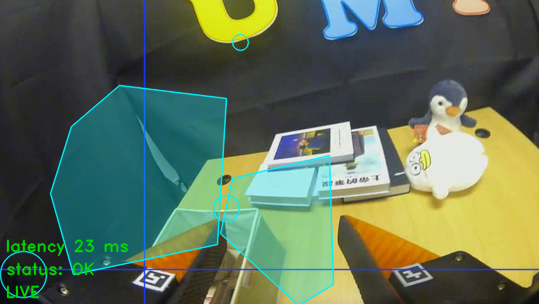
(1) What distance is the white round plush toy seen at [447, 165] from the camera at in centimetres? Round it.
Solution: 37 cm
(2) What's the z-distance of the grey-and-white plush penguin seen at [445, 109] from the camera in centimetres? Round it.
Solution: 42 cm
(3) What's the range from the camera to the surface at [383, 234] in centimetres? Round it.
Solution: 12 cm
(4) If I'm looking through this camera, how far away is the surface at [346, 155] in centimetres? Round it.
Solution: 54 cm
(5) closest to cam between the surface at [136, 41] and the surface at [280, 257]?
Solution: The surface at [280, 257]
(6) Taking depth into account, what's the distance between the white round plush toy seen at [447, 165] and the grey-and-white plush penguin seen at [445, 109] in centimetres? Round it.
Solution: 16 cm
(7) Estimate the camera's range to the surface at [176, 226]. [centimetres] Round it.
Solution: 42 cm
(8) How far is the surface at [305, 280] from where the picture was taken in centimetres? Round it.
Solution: 38 cm
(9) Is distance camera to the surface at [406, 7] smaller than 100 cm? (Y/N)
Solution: Y
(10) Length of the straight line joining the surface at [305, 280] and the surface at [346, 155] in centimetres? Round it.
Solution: 34 cm
